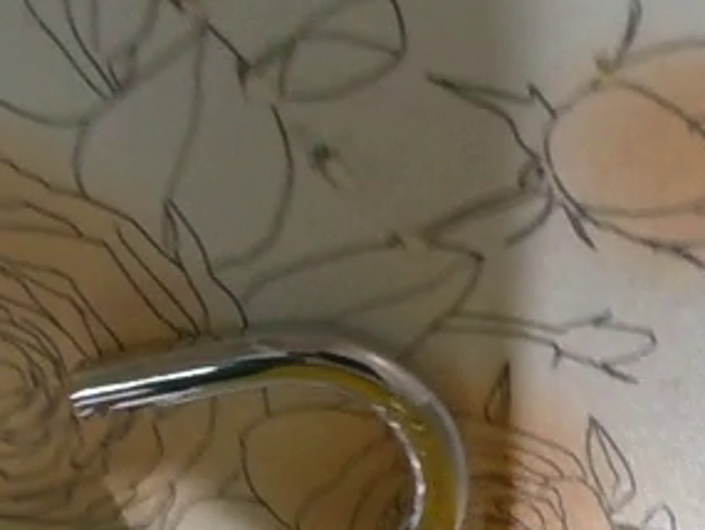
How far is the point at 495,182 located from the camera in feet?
0.23

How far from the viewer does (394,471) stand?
8.3 cm

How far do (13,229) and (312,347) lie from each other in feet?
0.08

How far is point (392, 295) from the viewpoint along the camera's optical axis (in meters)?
0.07

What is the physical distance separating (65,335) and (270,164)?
0.02 meters

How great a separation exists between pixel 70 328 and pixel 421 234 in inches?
1.15

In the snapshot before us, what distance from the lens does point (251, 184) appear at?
0.07 m

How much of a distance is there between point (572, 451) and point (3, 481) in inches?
1.94

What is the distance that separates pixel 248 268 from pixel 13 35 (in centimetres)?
2.3

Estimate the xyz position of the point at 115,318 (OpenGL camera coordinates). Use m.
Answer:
(-0.018, -0.004, -0.079)

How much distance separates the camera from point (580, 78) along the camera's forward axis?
2.61 inches

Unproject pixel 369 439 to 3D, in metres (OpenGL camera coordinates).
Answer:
(0.002, -0.015, -0.082)

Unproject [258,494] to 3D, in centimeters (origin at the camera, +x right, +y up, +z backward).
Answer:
(-0.8, -2.0, -8.6)

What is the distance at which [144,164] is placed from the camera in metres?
0.07

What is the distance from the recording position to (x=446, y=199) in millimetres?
71

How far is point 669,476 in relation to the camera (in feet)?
0.27

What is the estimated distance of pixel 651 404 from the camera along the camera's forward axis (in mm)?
78
